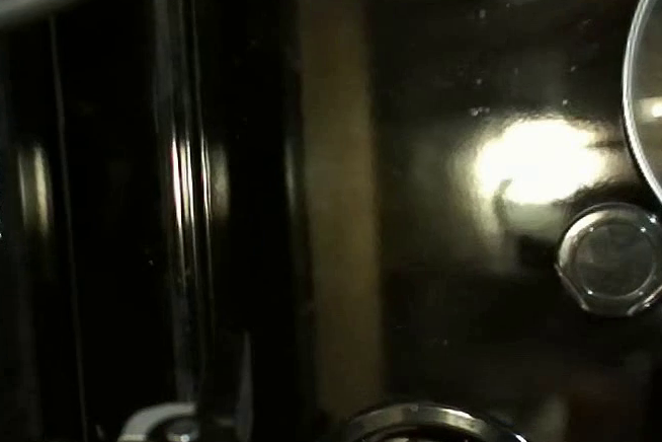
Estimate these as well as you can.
**Give me the width of the small jar, please.
a: 0.021m b: 0.043m c: 0.090m d: 0.010m**
b

**How far away from the viewer does the small jar sit?
a: 0.287m b: 0.203m c: 0.144m d: 0.407m**
a

